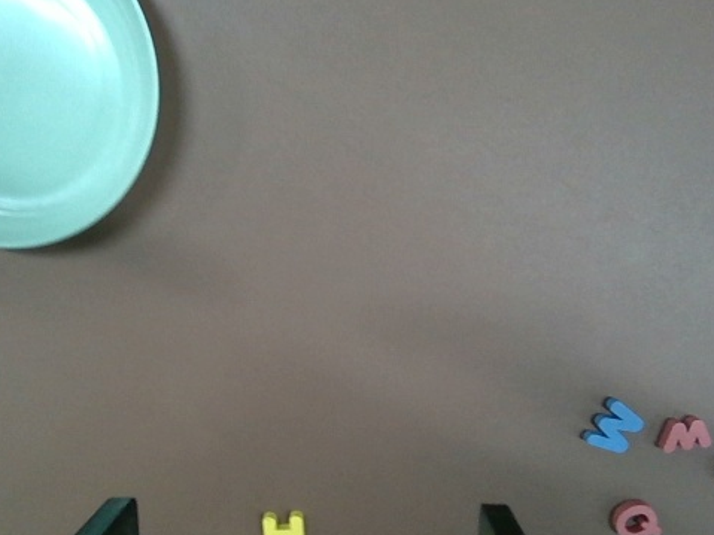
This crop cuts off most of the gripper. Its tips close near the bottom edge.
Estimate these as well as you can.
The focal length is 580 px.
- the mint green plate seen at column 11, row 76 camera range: 13.7 inches.
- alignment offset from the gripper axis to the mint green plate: 7.6 inches left and 7.5 inches up.
